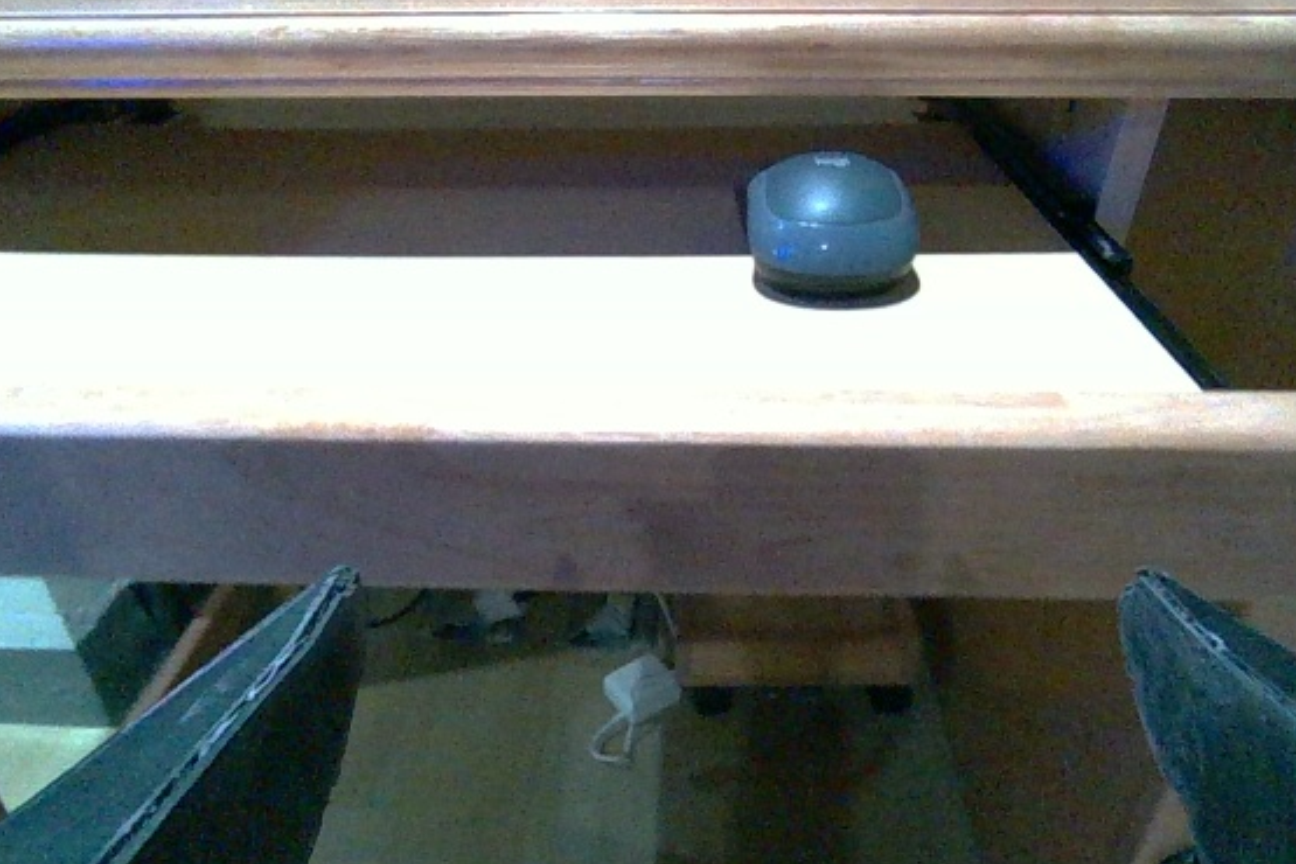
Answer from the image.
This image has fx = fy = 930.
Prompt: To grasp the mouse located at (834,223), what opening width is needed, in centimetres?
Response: approximately 6 cm

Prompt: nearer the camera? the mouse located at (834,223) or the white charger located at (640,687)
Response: the mouse

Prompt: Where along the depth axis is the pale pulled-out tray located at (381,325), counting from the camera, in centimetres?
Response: approximately 29 cm

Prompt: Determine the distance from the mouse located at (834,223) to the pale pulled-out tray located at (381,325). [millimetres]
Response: approximately 145 mm

